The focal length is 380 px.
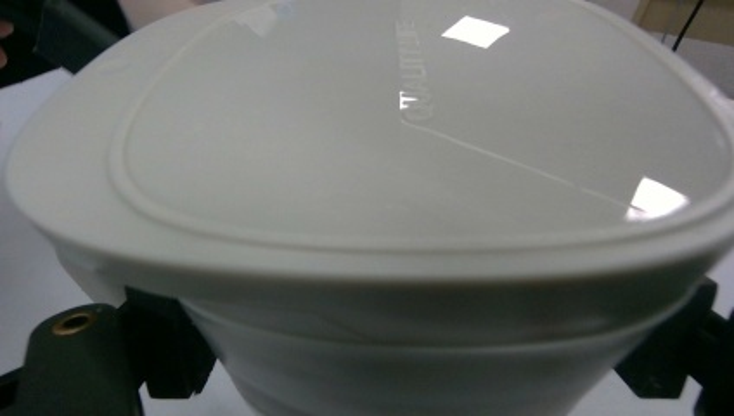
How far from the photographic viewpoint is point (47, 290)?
19.9cm

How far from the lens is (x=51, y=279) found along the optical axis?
0.203 metres

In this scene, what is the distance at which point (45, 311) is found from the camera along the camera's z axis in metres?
0.190

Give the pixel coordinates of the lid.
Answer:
[416, 130]

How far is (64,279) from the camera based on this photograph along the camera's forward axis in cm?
20.3

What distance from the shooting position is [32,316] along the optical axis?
188 mm
